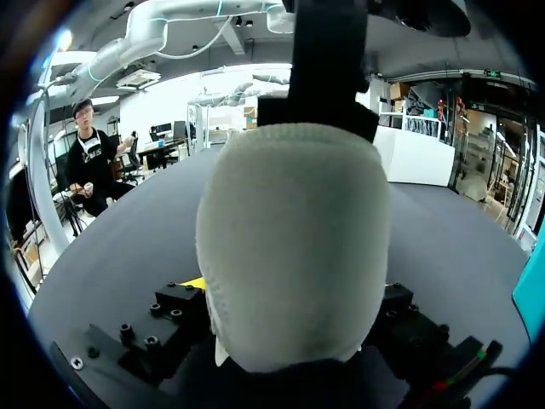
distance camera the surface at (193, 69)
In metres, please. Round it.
3.15 metres.
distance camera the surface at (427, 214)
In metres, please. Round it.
0.26 metres.
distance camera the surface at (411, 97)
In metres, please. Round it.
2.42 metres.
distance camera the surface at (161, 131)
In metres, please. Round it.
3.77 metres.
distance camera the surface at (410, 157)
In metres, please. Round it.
0.37 metres.
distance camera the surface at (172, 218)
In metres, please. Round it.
0.23 metres.
